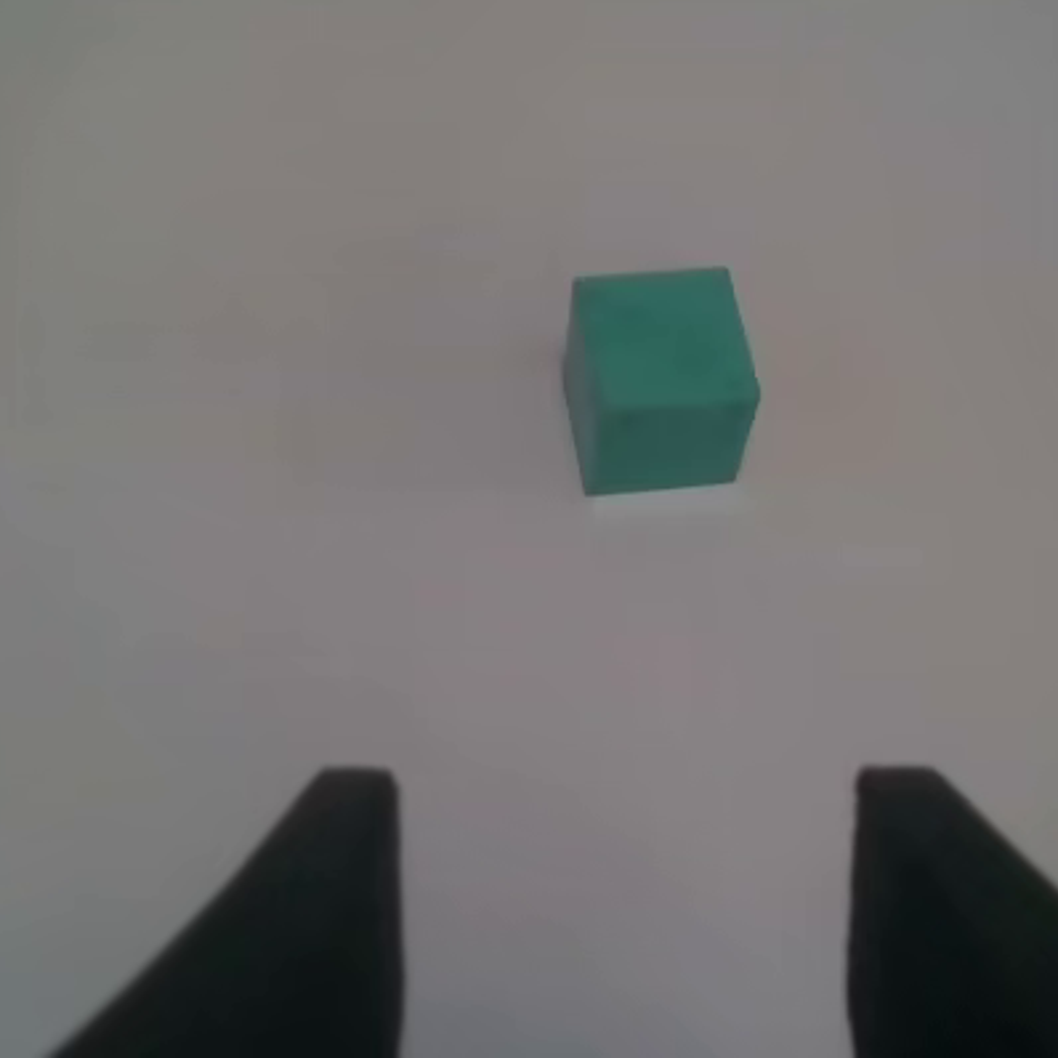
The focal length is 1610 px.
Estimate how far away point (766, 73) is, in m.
0.504
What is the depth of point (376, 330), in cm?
43.4
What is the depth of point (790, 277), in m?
0.457
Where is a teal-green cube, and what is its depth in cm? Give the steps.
Position in the image: (657, 373)
Opposite edges: (652, 271), (669, 486)
Span in pixels = √((669 − 652)² + (486 − 271)²) = 216 px
Actual span ≈ 5.5 cm
Depth = focal length × actual span / span in pixels = 1610 × 5.5 / 216 = 41.0 cm
